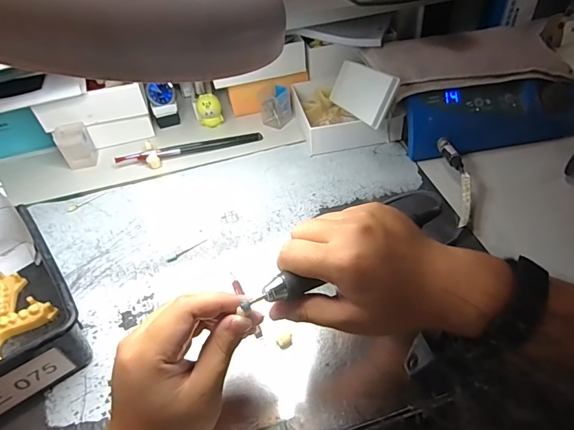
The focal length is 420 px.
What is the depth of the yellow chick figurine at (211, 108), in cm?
59.6
